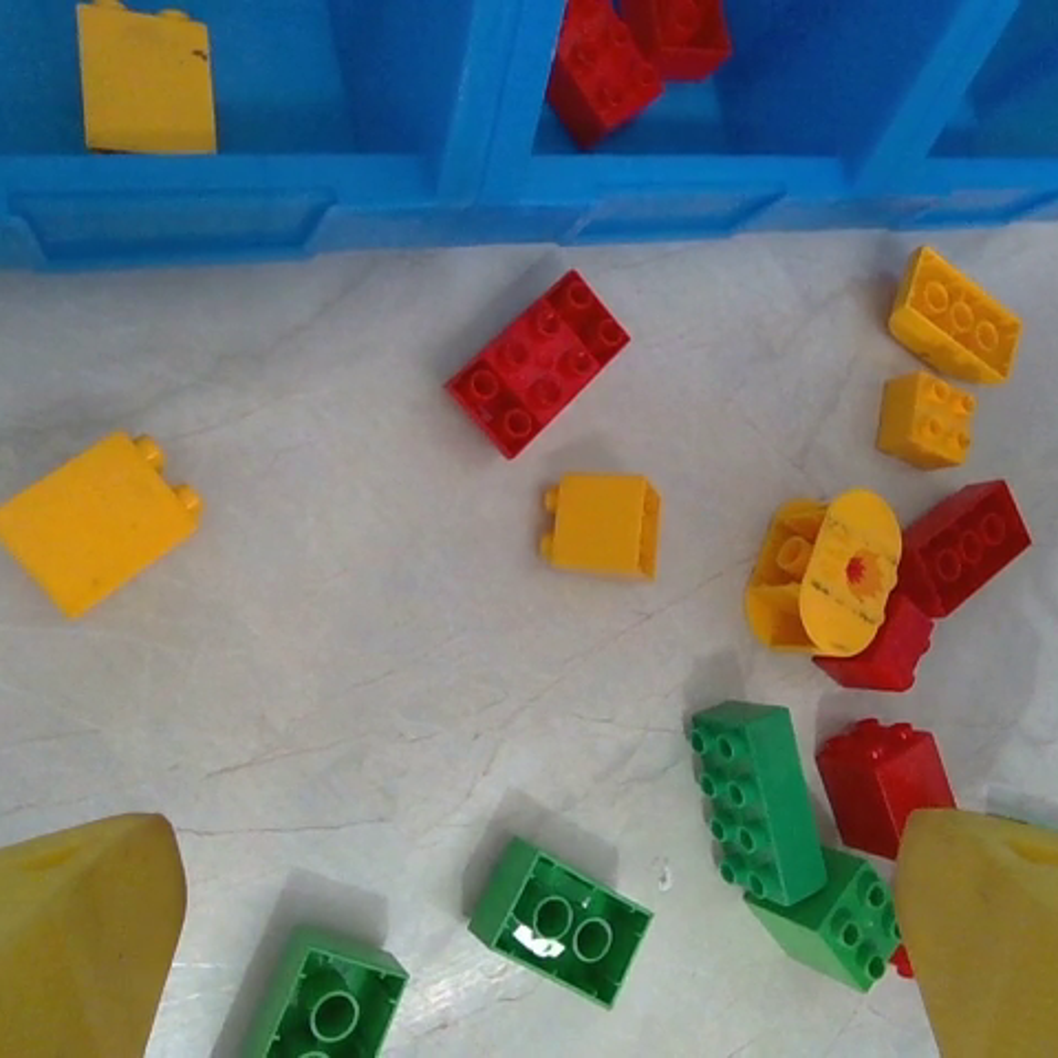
Planning a pinch grasp on the yellow brick: how wide is it? Reply in plain English.
Something like 4.0cm.

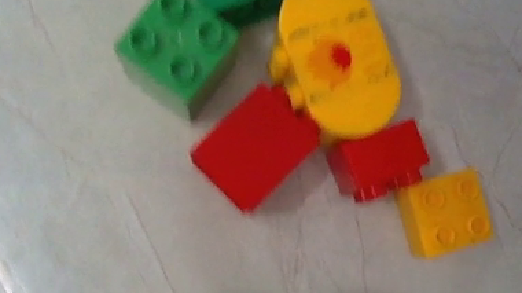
Planning a pinch grasp on the yellow lego at (444, 215): how wide is it? Reply in plain English.
Something like 3.6cm.

